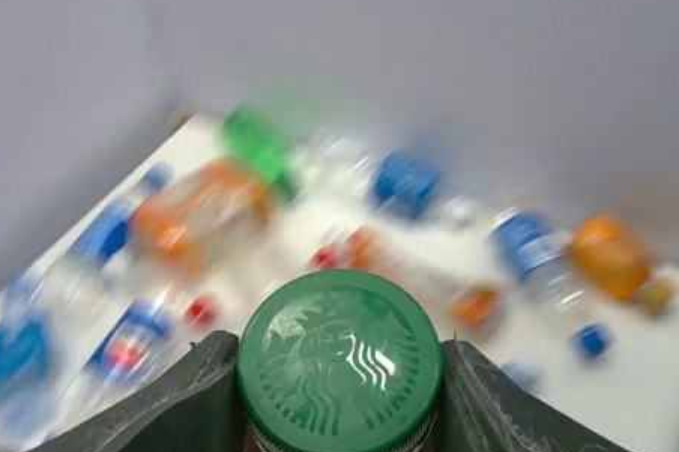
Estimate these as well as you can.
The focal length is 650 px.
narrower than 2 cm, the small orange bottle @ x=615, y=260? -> nope
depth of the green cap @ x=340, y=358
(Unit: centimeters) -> around 12 cm
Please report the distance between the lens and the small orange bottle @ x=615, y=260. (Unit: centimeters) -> around 67 cm
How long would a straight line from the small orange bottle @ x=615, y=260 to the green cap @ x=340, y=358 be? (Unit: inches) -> around 24 in
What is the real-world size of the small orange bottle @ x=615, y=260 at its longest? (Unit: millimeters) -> around 119 mm
